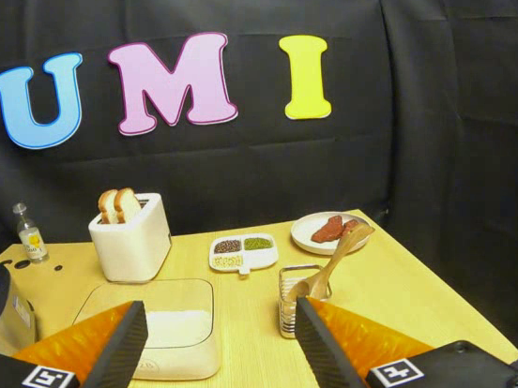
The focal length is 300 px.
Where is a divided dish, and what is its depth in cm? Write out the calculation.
Location: (244, 252)
Opposite edges: (209, 259), (277, 250)
Apparent span = √((277 − 209)² + (259 − 250)²) = 69 px
True span ≈ 16.0 cm
Distance = focal length × true span ÷ apparent span = 300 × 16.0 ÷ 69 = 69.6 cm
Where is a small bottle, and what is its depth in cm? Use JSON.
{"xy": [28, 234], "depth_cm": 69.6}
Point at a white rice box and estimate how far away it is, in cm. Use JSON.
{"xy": [177, 337], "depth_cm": 41.8}
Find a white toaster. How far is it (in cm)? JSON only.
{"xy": [129, 245], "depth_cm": 58.7}
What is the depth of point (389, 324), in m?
0.363
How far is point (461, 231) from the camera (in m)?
0.750
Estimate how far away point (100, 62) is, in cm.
80.3
